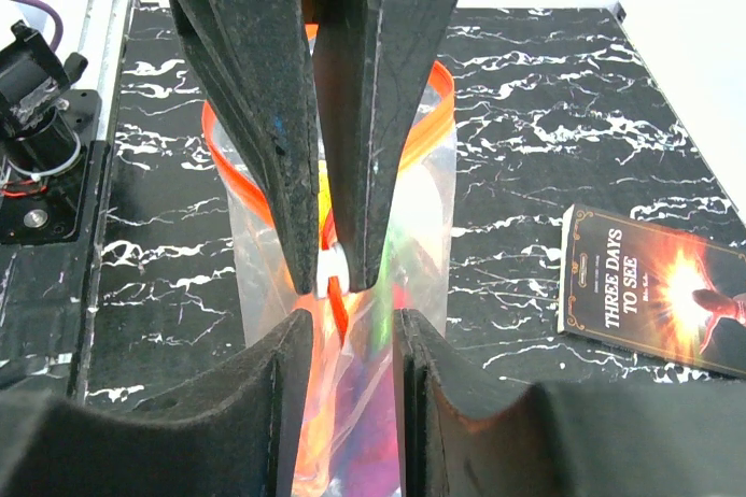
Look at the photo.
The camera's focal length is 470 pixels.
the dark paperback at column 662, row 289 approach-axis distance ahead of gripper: 19.2 cm
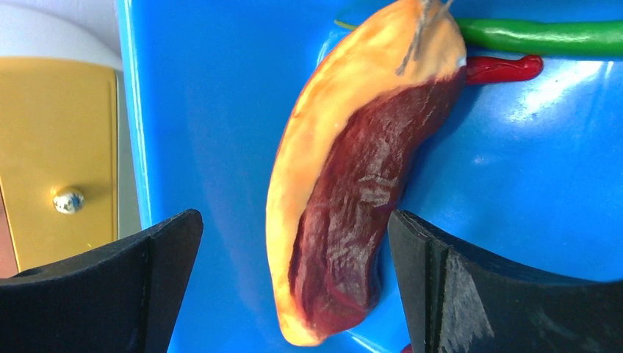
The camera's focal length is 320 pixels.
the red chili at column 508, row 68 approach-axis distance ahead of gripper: 5.8 cm
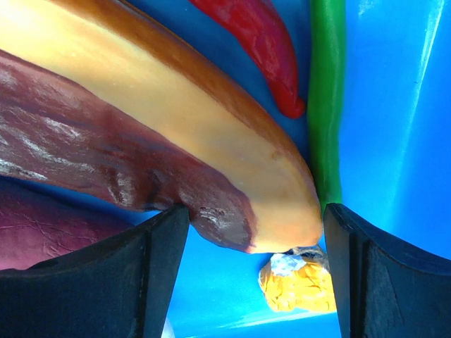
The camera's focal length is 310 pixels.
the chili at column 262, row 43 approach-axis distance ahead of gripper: 2.1 cm
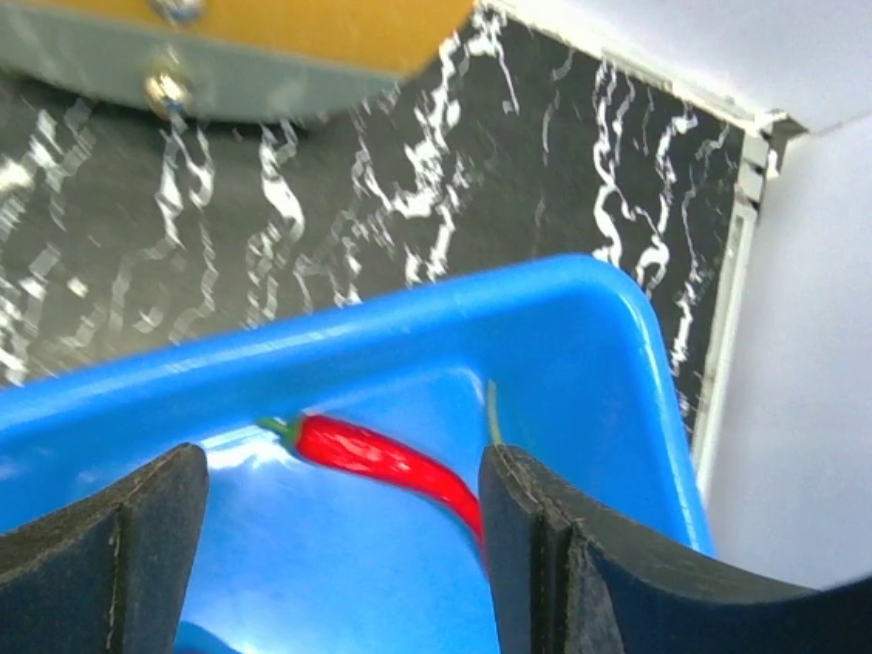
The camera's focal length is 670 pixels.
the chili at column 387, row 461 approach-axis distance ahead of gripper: 11.4 cm
